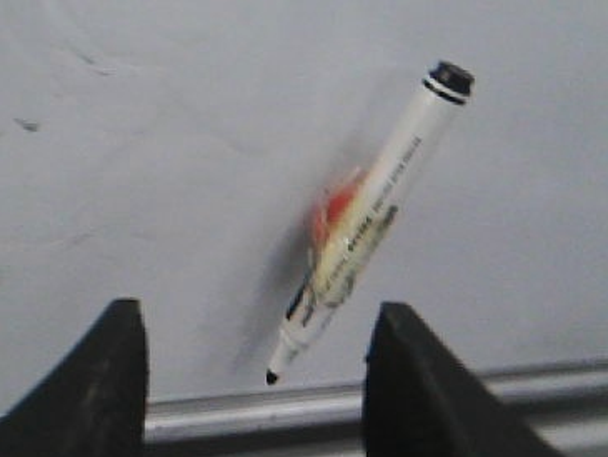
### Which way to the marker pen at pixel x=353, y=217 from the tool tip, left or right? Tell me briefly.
To line up with the marker pen at pixel x=353, y=217, the gripper must shift right.

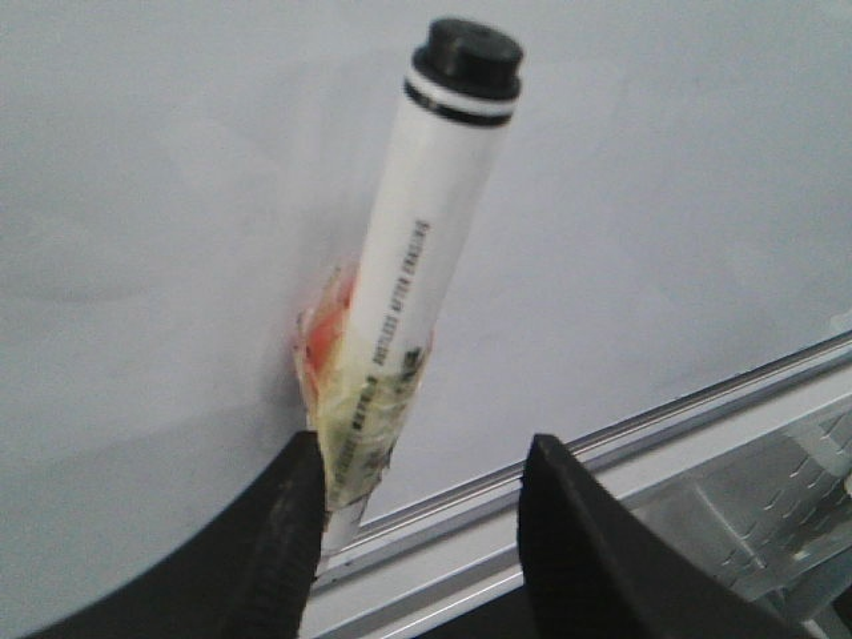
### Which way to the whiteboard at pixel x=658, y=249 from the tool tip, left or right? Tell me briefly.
To line up with the whiteboard at pixel x=658, y=249, the gripper must shift right.

